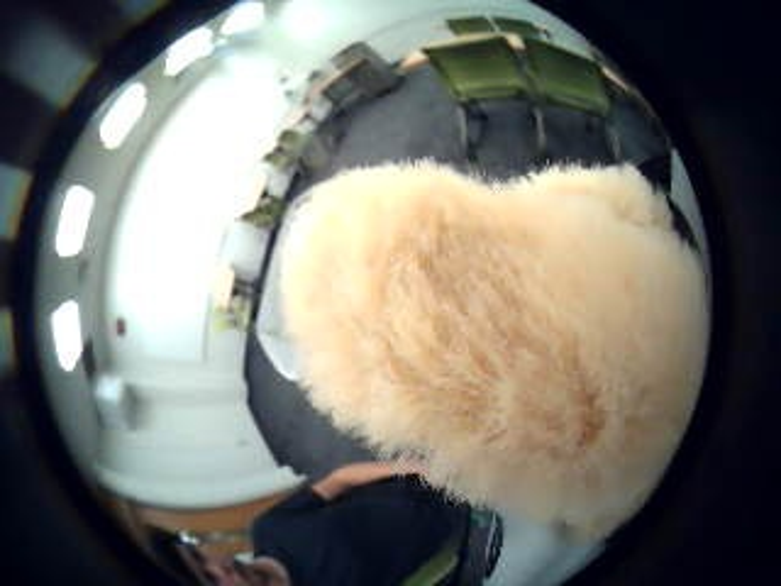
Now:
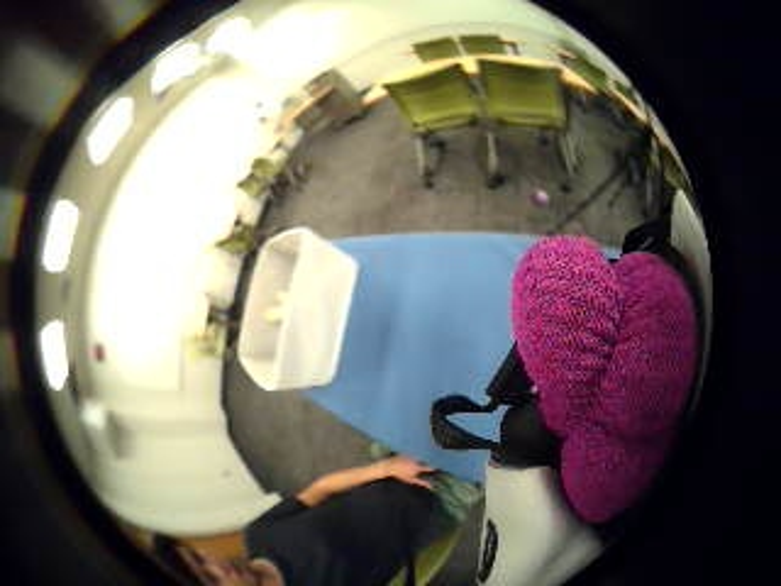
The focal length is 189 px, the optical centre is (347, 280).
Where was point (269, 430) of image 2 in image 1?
[287, 406]
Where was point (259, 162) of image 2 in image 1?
[286, 134]
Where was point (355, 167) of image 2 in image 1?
[389, 137]
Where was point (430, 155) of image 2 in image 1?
[473, 127]
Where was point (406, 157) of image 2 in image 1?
[446, 128]
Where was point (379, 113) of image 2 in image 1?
[415, 84]
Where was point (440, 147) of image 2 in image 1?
[483, 120]
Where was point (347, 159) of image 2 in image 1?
[381, 130]
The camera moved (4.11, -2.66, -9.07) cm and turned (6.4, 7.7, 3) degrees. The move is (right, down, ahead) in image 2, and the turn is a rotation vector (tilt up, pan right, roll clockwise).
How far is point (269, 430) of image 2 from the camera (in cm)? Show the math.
Same point in image 1: (287, 406)
Lens distortion: too large to triangulate
Depth: about 150.5 cm
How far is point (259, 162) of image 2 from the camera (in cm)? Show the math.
Same point in image 1: (286, 134)
Lens distortion: too large to triangulate
Depth: about 207.2 cm
